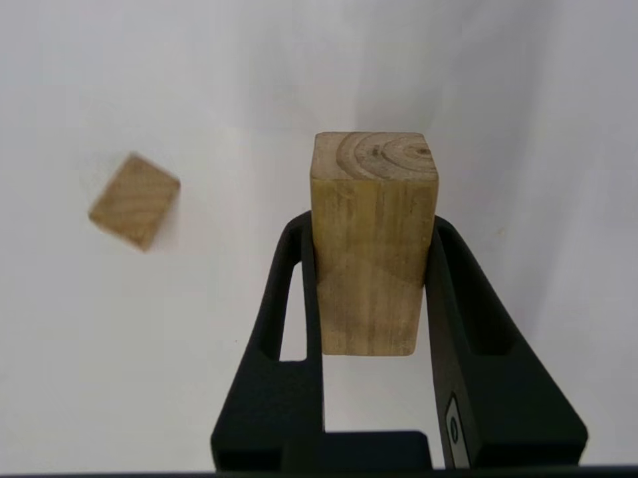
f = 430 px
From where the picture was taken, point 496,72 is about 16.0 cm away.
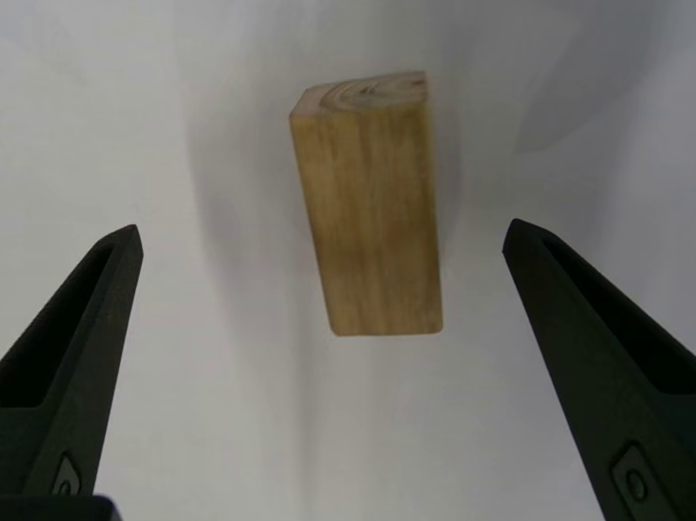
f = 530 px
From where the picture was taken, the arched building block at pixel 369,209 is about 11.4 cm away.
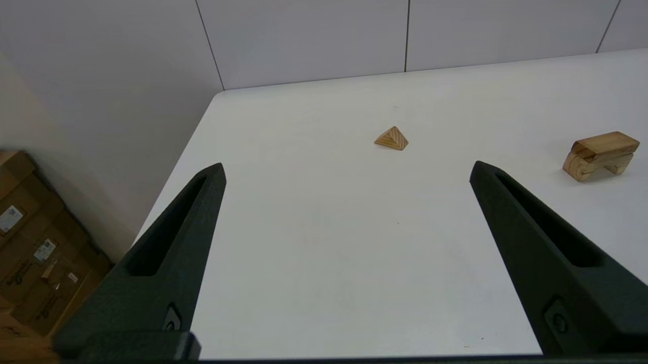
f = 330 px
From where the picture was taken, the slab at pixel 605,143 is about 38.5 cm away.
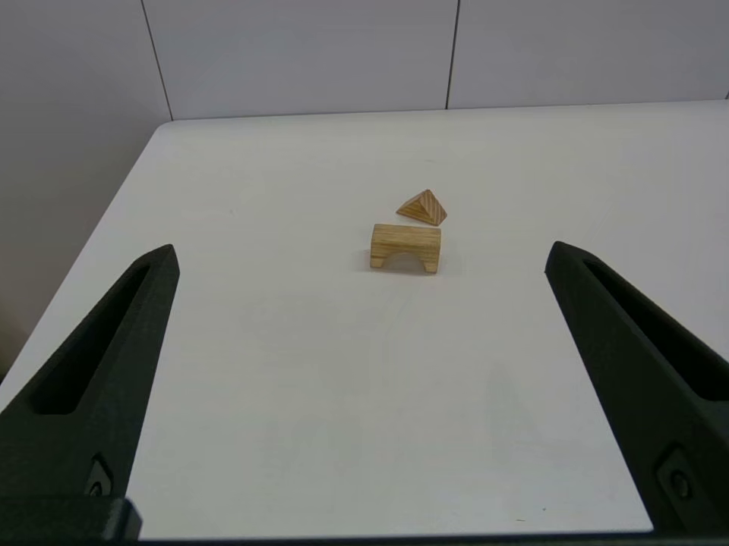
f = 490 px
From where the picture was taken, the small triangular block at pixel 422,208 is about 49.9 cm away.
